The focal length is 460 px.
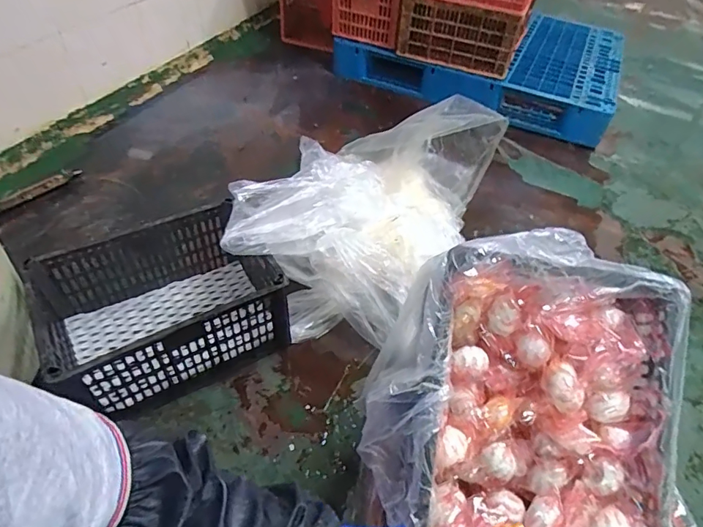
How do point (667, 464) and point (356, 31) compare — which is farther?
point (356, 31)

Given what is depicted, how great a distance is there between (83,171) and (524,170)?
1449mm

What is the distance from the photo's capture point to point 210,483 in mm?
351

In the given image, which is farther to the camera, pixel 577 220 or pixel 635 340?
pixel 577 220

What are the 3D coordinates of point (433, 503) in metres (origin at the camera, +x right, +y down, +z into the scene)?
(0.104, 0.304, 0.574)

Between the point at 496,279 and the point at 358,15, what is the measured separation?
1.625 metres

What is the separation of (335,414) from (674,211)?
133.1 centimetres

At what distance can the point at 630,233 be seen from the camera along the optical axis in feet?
4.718

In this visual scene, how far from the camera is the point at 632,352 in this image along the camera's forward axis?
57.8 cm

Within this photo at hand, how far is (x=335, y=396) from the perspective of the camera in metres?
1.023

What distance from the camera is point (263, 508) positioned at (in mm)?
356

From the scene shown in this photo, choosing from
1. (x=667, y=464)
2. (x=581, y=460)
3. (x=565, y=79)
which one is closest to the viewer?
(x=667, y=464)

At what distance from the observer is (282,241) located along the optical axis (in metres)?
1.035

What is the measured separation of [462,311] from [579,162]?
4.330 feet

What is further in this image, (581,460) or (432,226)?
(432,226)

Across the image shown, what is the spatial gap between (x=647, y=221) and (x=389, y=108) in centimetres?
102.9

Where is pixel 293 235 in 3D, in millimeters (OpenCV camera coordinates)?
(-137, -66, 1090)

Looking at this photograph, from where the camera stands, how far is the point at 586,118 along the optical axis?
5.509 ft

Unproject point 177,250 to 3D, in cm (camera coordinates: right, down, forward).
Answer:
(-41.0, -3.0, 109.8)

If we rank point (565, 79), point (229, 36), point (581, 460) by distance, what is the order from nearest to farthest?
point (581, 460) → point (565, 79) → point (229, 36)

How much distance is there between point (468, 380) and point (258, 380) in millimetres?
574

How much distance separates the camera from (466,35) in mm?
1690

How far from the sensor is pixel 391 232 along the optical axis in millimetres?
1151
